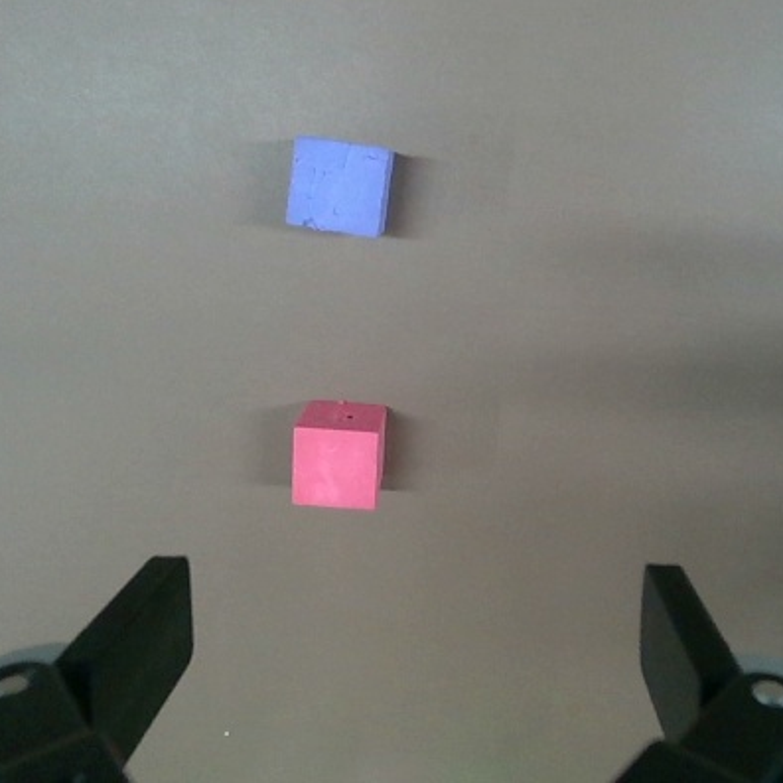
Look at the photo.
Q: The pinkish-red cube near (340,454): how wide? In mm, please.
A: approximately 65 mm
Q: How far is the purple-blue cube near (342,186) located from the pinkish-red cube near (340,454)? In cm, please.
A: approximately 19 cm
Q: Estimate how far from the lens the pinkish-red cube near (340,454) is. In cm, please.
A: approximately 54 cm
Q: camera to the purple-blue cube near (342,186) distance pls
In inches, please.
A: approximately 20 in
